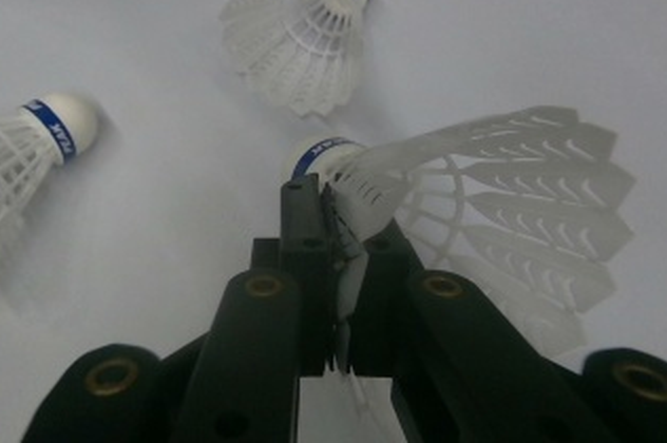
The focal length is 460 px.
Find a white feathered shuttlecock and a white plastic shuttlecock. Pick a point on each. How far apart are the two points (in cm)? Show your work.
White feathered shuttlecock: pixel (539, 193), depth: about 13.2 cm
White plastic shuttlecock: pixel (292, 15), depth: about 21.9 cm
Offset in the image plane: about 10.8 cm
Depth offset = 21.9 - 13.2 = 8.7 cm
Total distance = sqrt(offset in the image plane^2 + depth offset^2) = sqrt(10.8^2 + 8.7^2) = 13.9 cm
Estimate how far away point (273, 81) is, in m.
0.21
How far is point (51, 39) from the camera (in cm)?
20.9
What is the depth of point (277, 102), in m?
0.21
